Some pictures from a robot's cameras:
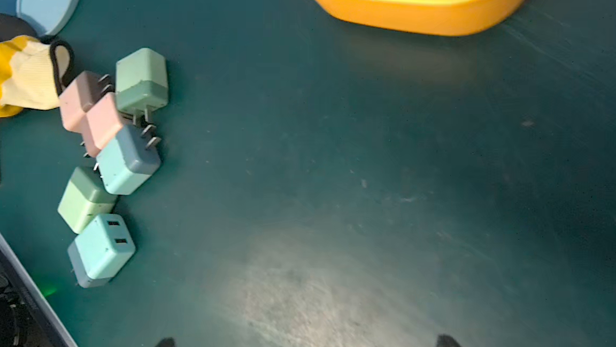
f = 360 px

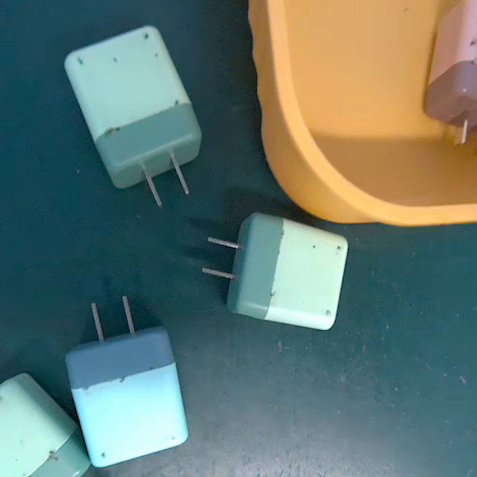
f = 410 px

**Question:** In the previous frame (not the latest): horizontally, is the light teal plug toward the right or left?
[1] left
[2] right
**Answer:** [1] left

